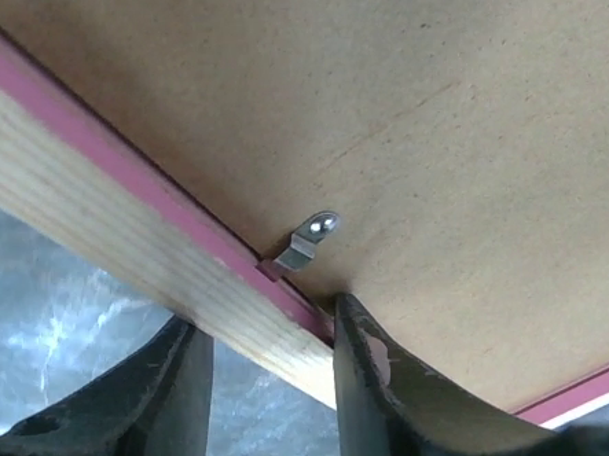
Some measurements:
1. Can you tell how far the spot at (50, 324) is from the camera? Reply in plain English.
The spot at (50, 324) appears at a camera distance of 135 mm.
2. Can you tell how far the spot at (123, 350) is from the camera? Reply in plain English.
The spot at (123, 350) appears at a camera distance of 152 mm.
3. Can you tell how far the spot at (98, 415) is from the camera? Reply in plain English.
The spot at (98, 415) appears at a camera distance of 76 mm.
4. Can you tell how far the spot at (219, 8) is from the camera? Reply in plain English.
The spot at (219, 8) appears at a camera distance of 88 mm.
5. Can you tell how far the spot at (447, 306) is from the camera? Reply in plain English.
The spot at (447, 306) appears at a camera distance of 171 mm.
